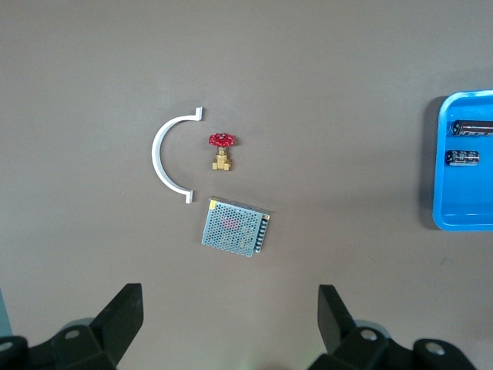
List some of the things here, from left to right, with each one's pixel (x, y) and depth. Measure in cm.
1. white curved plastic bracket: [159, 168], 62.9 cm
2. brass valve with red handle: [222, 141], 58.0 cm
3. metal power supply: [236, 227], 61.9 cm
4. black cylindrical capacitor: [452, 157], 56.0 cm
5. black cylindrical capacitor: [458, 127], 54.8 cm
6. blue plastic tray: [463, 196], 59.5 cm

